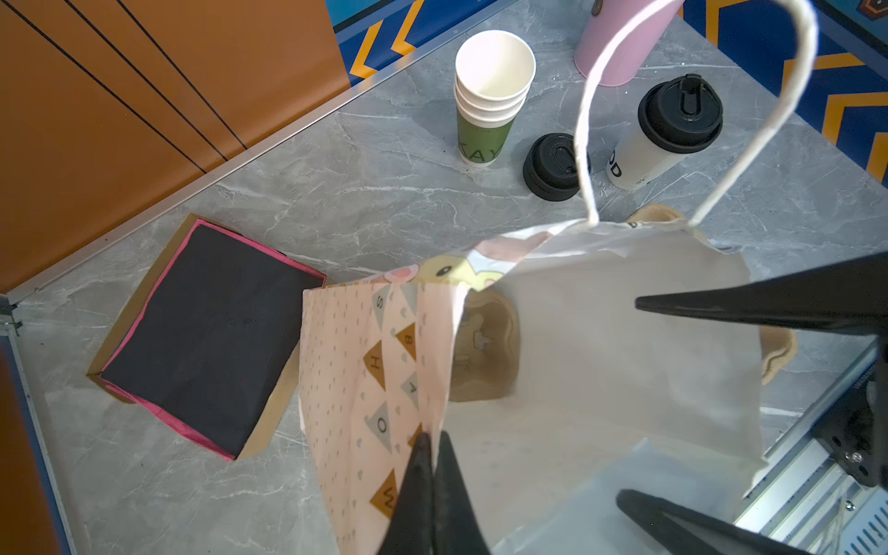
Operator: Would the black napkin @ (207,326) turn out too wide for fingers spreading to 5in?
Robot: yes
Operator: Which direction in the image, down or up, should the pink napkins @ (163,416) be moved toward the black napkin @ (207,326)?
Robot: up
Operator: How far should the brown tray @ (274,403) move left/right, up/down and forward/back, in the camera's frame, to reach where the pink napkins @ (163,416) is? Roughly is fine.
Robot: left: 5in / down: 0in / back: 0in
